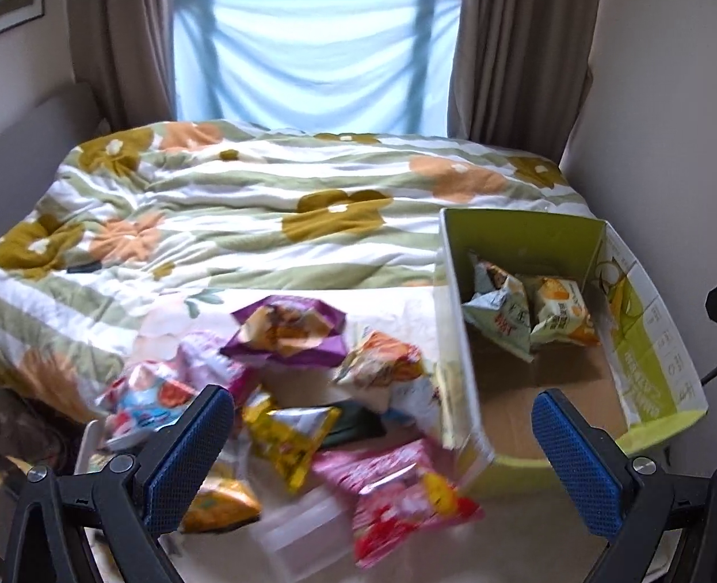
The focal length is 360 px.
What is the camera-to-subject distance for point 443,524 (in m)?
0.256

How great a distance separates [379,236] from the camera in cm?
90.1

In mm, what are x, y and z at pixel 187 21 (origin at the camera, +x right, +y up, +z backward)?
(-789, 1191, -1097)

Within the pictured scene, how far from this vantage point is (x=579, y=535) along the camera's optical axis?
265 millimetres

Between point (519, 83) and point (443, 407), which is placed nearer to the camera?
point (443, 407)

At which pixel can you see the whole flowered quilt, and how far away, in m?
(270, 213), 0.991 m

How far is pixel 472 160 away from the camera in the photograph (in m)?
1.220

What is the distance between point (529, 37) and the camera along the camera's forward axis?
3.247 ft

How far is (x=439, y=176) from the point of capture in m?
1.060

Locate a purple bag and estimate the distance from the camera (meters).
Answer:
[288,334], 0.381 meters

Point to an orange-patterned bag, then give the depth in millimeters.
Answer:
(385, 369), 331 millimeters

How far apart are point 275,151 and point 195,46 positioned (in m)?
0.750

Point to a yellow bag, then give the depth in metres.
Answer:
[293, 435], 0.320 metres

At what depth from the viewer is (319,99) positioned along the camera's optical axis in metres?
1.406

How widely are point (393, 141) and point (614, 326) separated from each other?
1137 millimetres

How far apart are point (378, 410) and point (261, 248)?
2.155 feet

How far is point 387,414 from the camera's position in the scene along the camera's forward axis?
0.346 m

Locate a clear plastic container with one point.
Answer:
[305, 536]

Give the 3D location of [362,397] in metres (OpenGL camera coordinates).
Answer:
(0.003, -0.103, -0.334)

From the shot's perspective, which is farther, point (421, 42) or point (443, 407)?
point (421, 42)

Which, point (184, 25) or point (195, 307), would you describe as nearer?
point (195, 307)

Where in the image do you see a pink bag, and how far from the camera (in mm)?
(405, 495), 257 mm

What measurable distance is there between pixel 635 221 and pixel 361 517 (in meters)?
1.177
